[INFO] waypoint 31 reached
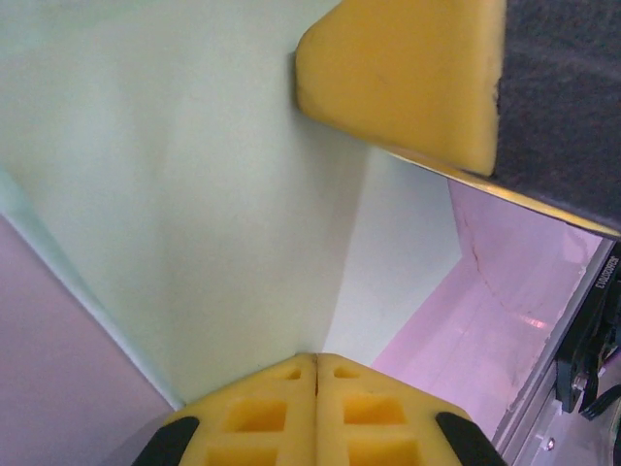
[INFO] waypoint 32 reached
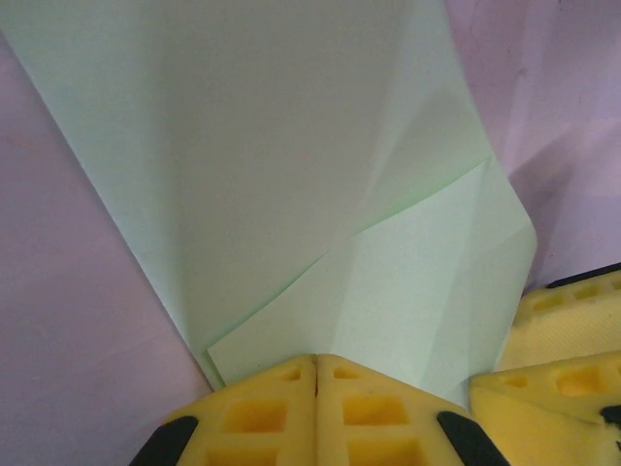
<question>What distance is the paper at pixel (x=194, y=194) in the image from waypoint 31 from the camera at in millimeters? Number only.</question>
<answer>66</answer>
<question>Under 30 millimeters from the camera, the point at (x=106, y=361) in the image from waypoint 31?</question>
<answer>no</answer>
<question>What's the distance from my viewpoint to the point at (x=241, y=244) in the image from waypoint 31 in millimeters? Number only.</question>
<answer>74</answer>
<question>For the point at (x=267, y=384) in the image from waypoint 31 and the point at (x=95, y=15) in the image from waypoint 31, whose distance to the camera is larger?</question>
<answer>point at (x=267, y=384) in the image from waypoint 31</answer>
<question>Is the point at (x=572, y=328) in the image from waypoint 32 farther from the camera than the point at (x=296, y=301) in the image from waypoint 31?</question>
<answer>yes</answer>
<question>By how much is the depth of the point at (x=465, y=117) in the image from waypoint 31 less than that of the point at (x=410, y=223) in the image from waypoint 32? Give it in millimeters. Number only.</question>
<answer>58</answer>
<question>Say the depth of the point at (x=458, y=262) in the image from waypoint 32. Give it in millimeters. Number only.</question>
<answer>123</answer>
